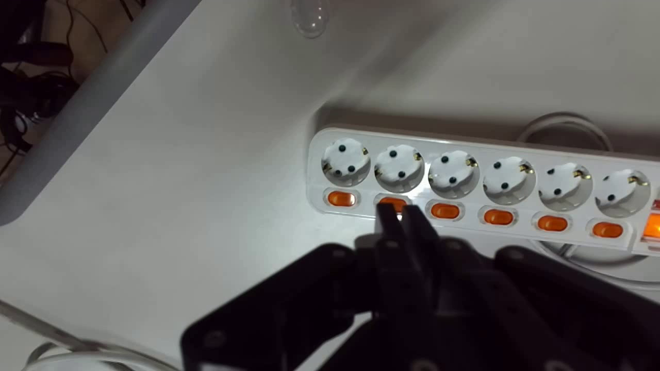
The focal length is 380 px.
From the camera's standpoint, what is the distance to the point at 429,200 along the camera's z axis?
0.302m

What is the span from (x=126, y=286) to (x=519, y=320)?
1.297ft

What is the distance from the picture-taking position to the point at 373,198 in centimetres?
30.8

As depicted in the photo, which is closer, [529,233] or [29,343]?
[529,233]

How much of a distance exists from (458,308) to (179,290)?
0.343 m

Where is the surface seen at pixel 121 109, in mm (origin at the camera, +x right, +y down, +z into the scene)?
(-186, -69, 335)

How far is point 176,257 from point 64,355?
16.7cm

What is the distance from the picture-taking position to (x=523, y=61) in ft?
1.024

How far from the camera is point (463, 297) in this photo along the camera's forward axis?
10.2cm

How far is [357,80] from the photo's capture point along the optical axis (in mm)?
320

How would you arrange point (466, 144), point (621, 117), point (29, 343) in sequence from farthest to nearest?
point (29, 343)
point (621, 117)
point (466, 144)

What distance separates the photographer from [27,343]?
402 mm

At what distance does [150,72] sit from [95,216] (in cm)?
14.9

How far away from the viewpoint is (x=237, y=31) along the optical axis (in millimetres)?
314

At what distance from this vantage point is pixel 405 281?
0.100 metres

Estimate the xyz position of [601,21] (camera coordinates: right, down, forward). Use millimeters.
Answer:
(215, -133, 303)

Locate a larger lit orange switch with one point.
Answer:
(652,227)

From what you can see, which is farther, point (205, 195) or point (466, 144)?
point (205, 195)
